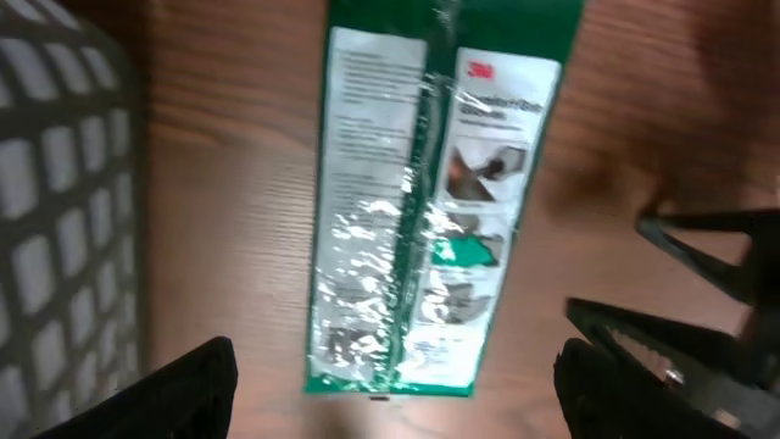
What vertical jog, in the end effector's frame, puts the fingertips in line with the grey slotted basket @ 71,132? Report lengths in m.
0.038 m up

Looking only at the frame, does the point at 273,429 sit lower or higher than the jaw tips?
lower

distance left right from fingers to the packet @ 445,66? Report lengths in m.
0.031 m right

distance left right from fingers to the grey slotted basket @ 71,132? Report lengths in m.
0.118 m left

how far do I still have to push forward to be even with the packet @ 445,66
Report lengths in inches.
6.5 in

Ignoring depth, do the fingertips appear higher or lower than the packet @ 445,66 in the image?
lower

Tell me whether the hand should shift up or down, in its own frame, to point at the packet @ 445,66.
up

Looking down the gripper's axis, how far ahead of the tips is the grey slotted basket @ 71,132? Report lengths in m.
0.073 m

